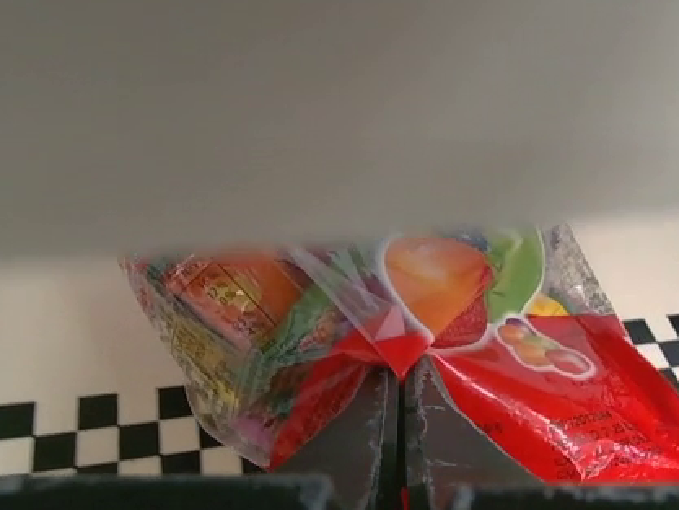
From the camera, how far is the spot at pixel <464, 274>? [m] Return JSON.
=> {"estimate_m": 0.147}
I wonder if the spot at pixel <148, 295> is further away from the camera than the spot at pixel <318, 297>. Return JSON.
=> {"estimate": true}
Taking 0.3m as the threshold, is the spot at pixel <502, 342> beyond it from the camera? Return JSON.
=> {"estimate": false}
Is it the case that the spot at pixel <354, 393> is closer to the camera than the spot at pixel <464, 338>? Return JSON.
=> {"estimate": true}
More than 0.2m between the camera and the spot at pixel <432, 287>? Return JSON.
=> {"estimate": false}
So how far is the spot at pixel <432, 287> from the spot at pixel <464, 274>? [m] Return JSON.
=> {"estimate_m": 0.012}
